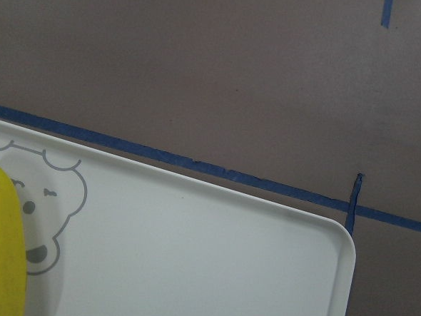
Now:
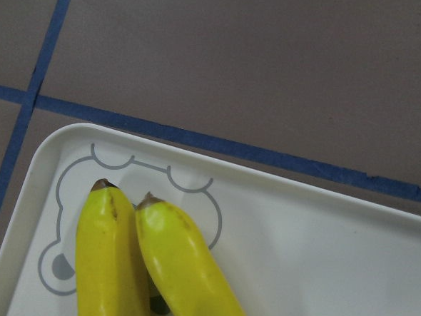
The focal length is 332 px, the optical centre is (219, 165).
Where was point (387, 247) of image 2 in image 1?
[202, 208]
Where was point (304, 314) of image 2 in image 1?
[146, 255]
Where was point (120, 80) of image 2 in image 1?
[1, 77]
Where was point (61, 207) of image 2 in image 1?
out of view
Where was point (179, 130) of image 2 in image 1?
[53, 121]
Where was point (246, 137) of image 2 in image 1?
[108, 130]
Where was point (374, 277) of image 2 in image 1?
[193, 227]
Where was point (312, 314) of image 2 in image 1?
[151, 254]
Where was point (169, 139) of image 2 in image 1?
[45, 128]
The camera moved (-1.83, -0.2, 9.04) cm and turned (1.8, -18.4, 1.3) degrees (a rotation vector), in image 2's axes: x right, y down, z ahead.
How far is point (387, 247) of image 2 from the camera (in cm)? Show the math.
Same point in image 1: (202, 208)
Lens distortion: small
Without the rotation = (202, 208) rotated by (-1.8, 18.4, -1.3) degrees = (312, 220)
Parallax in x = 312 − 387 = -75 px
Pixels from centre = 312 − 219 = 93 px
Depth = (focal length × move right − pixels from centre × move ahead) / parallax = (332 × (-1.83) − 93 × 9.04) / (-75) = (-607.56 − 840.72) / (-75) = -1448.28 / (-75) = 19.3 cm
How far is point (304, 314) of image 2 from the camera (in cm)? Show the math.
Same point in image 1: (146, 255)
Lens distortion: small
Without the rotation = (146, 255) rotated by (-1.8, 18.4, -1.3) degrees = (256, 265)
Parallax in y = 265 − 314 = -49 px
Pixels from centre = 265 − 165 = 100 px
Depth = (focal length × move down − pixels from centre × move ahead) / parallax = (332 × (-0.2) − 100 × 9.04) / (-49) = (-66.4 − 904) / (-49) = -970.4 / (-49) = 19.8 cm
